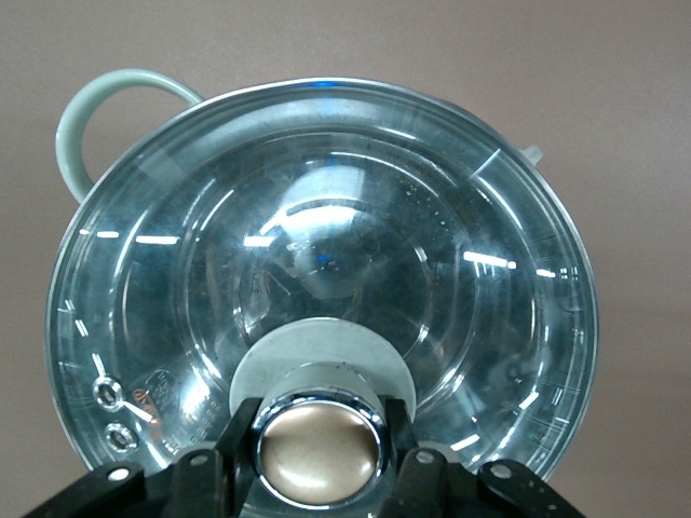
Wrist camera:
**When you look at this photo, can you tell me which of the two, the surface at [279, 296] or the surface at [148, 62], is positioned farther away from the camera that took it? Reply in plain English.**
The surface at [148, 62] is further away.

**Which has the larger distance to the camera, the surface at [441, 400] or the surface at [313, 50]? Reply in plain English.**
I think the surface at [313, 50].

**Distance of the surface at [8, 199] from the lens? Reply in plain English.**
I'd say 297 millimeters.

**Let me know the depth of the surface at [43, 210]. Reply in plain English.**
It's about 299 millimeters away.

